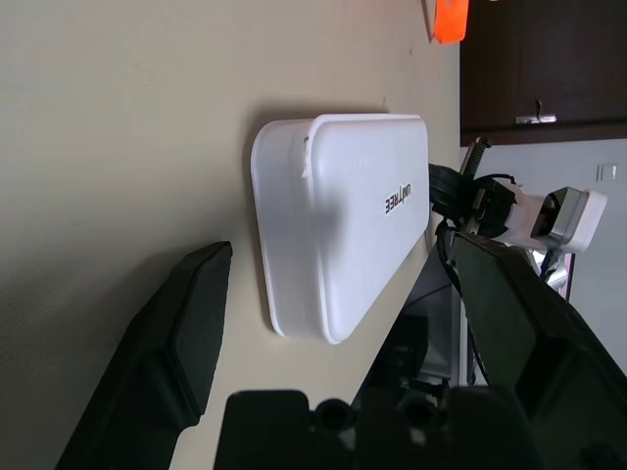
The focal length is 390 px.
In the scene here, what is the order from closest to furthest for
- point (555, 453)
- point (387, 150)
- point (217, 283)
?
point (555, 453), point (217, 283), point (387, 150)

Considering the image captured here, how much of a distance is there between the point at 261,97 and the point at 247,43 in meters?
0.019

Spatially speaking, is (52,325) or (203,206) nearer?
(52,325)

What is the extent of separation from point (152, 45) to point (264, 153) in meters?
0.048

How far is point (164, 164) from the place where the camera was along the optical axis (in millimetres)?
105

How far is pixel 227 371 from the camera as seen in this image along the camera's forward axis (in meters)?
0.138

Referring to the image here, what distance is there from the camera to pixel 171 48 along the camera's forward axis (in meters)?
0.104

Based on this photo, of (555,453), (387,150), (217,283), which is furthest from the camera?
(387,150)

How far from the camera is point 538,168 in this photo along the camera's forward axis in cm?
203.7

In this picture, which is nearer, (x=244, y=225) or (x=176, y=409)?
(x=176, y=409)

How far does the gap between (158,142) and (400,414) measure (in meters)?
0.087

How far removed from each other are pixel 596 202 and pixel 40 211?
0.361m

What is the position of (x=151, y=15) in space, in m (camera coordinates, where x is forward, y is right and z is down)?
(0.097, -0.041, -0.057)

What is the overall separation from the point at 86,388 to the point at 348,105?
0.190m

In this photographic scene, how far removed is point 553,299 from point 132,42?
11.2cm

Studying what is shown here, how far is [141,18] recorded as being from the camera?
94 millimetres

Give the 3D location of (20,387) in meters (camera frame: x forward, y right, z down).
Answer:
(0.077, -0.059, 0.030)

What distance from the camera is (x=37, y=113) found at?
0.075 metres

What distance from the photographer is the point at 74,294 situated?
85mm

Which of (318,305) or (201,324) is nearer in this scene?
(201,324)

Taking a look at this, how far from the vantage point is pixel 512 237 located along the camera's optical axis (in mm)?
360

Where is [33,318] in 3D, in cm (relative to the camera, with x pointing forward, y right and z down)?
(7.8, -5.7, 1.6)

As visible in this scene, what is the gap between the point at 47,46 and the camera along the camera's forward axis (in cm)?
7.6
